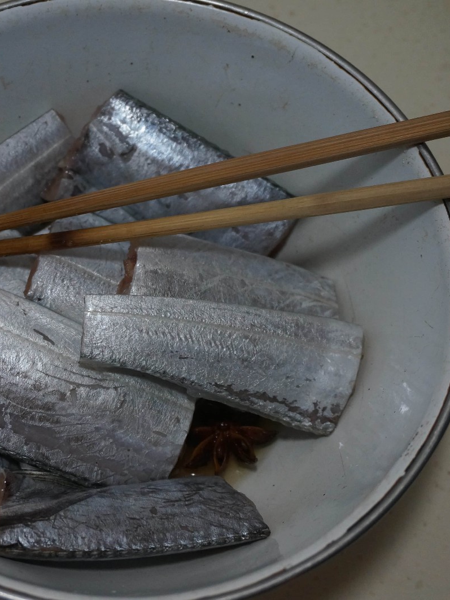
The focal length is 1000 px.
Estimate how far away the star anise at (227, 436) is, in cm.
33.9
